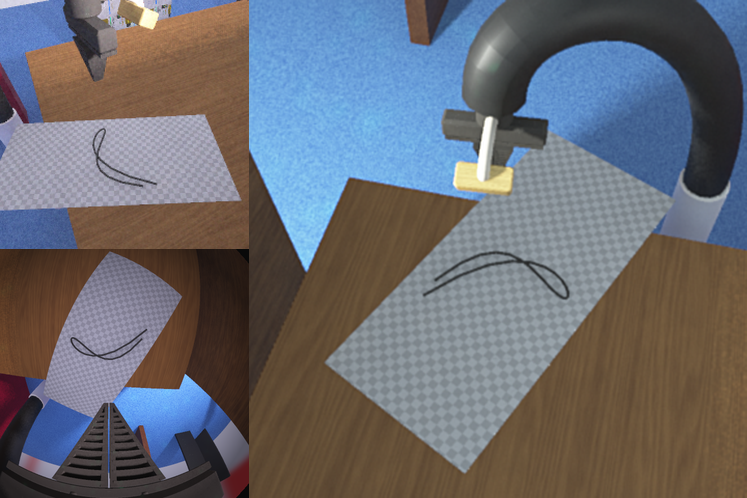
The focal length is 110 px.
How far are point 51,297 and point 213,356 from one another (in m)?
0.73

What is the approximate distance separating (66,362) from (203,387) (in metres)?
0.66

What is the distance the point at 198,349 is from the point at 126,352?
486mm

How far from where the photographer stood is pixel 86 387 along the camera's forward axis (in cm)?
38.3

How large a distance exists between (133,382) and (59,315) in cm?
34.2

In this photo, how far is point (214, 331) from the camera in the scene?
403 millimetres

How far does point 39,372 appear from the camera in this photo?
334 mm

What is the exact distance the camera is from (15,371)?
31.0 centimetres

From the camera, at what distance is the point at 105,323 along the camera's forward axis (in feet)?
0.97

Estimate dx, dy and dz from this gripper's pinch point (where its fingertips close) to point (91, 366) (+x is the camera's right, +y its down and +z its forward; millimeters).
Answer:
(-94, -58, 251)

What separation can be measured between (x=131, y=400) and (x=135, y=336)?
3.442ft

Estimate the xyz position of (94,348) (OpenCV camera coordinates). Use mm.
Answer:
(-92, -77, 326)

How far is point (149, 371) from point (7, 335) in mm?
595

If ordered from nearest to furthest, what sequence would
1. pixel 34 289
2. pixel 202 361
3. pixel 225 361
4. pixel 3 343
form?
pixel 34 289 < pixel 3 343 < pixel 225 361 < pixel 202 361

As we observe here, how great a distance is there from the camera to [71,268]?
7.79 inches

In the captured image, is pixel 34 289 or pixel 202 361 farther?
pixel 202 361

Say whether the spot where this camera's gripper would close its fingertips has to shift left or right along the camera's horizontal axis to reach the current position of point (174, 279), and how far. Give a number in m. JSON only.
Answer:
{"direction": "right", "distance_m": 0.194}

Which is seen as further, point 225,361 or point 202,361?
point 202,361

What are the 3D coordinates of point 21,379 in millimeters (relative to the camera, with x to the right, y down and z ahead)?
(-1230, 74, 900)

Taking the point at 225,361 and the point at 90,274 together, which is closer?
the point at 90,274

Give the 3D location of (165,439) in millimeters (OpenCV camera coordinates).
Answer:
(867, 1318, 1863)

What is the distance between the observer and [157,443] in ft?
6.27

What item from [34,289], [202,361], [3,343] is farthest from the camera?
[202,361]

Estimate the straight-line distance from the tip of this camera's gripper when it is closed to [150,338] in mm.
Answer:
292

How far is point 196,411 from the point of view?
1.60 m

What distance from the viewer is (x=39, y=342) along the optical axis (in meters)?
0.29
